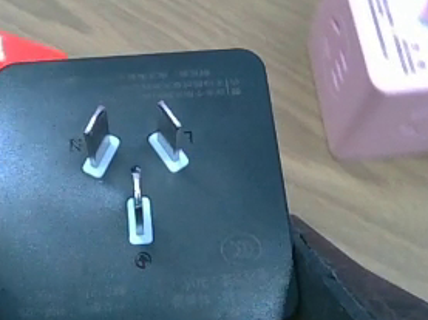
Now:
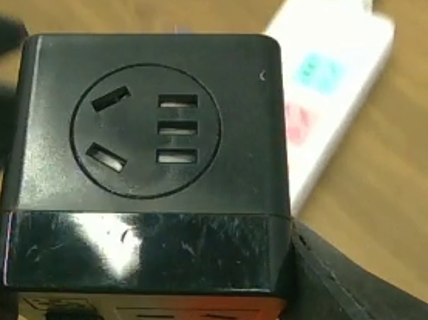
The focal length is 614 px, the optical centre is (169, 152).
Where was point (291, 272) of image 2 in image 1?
on the gripper
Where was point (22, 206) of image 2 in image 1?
moved
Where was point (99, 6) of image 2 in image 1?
out of view
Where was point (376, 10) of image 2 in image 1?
out of view
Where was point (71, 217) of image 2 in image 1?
moved
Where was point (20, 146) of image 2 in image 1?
moved
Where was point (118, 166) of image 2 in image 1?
out of view
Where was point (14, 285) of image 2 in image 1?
on the gripper
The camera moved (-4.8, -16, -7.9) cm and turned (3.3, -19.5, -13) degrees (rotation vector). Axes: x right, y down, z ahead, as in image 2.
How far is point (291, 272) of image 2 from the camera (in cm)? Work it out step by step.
In image 1: it moves with the camera, so can't triangulate
Depth ~ 11.9 cm
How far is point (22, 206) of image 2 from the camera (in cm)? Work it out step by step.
In image 1: it moved, so can't triangulate
Depth ~ 12.2 cm
